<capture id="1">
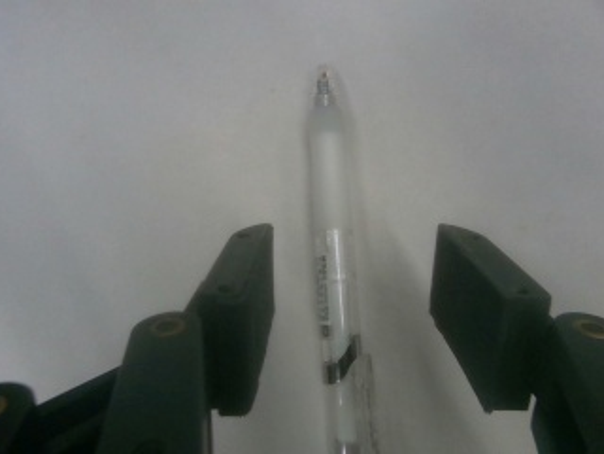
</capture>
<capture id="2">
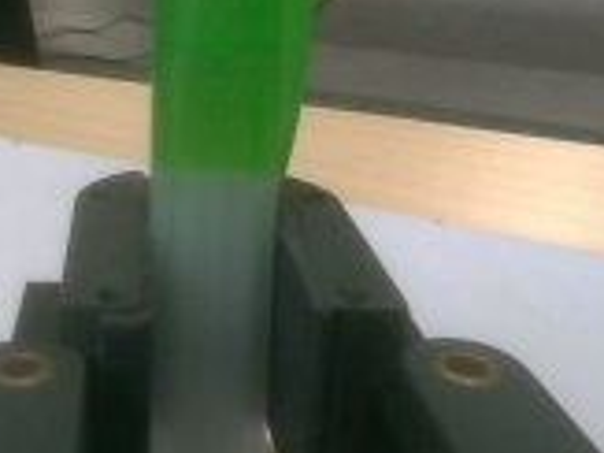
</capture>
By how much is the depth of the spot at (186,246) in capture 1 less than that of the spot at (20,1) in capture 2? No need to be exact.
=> 1.11 m
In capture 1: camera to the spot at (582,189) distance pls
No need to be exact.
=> Approximately 0.12 m
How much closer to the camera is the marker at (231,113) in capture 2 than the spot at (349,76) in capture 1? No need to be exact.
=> 0.06 m
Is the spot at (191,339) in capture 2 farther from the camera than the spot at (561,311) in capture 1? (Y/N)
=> N
